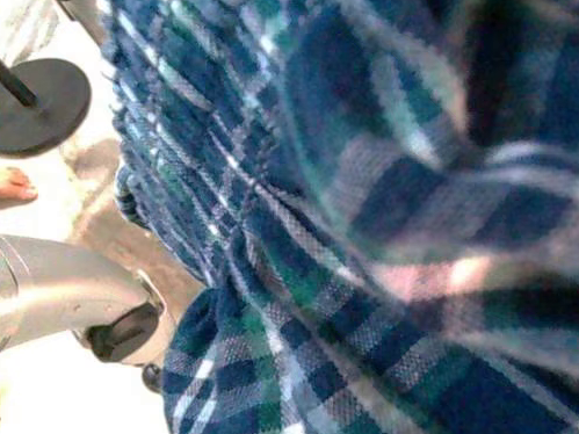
### From this vantage point, how far off is the point at x=230, y=65, in cm?
10 centimetres.

### How far would I have to move to get from the point at x=525, y=176 to the point at x=345, y=178 in a straight line, in cm?
3 centimetres.

### Tell which is farther away: the point at x=175, y=344 or the point at x=78, y=107.
The point at x=78, y=107.

### what's the gap in depth from the point at x=525, y=176 to the point at x=230, y=103
Measure in cm.
2 centimetres.

### When you look at this photo, can you tell me which of the two, the point at x=345, y=178 or the point at x=15, y=378, is positioned farther away from the camera that took it?
The point at x=15, y=378.

### distance the point at x=230, y=103 and the point at x=15, y=378
Measure in cm.
94 centimetres.

### distance from the point at x=78, y=107 to the point at x=230, y=65, in cm?
108 centimetres.

